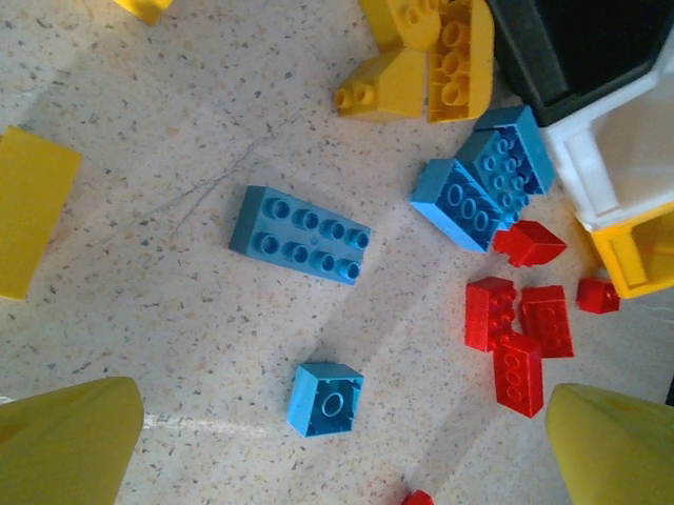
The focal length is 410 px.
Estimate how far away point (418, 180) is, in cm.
25.3
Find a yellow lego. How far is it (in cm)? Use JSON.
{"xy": [38, 168], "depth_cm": 11.8}
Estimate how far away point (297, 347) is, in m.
0.220
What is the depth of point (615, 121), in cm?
37.8
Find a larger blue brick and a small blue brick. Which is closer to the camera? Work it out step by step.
Larger blue brick: pixel (281, 230), depth ≈ 18.4 cm
Small blue brick: pixel (326, 389), depth ≈ 21.0 cm
Comparison: 18.4 < 21.0
Closer: larger blue brick
